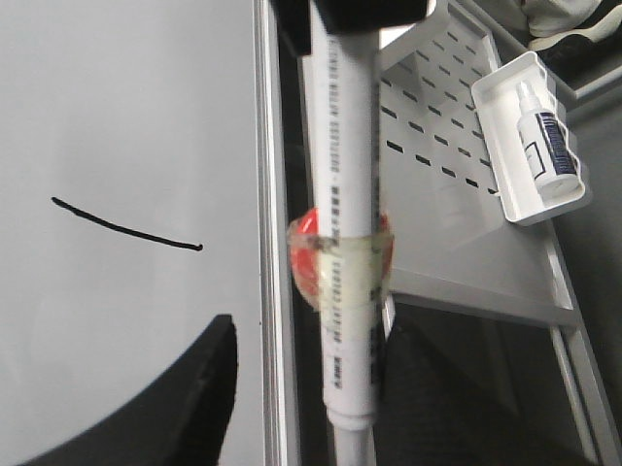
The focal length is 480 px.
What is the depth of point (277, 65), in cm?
35.1
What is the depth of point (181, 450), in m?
0.063
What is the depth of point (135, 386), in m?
0.205
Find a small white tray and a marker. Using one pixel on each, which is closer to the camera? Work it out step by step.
Small white tray: at (550, 206), depth ≈ 51.0 cm
Marker: at (345, 243), depth ≈ 9.7 cm
Depths: 9.7 < 51.0
Answer: marker
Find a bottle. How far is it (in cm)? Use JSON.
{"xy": [541, 142], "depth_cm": 50.6}
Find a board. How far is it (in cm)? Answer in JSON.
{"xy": [127, 116], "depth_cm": 25.2}
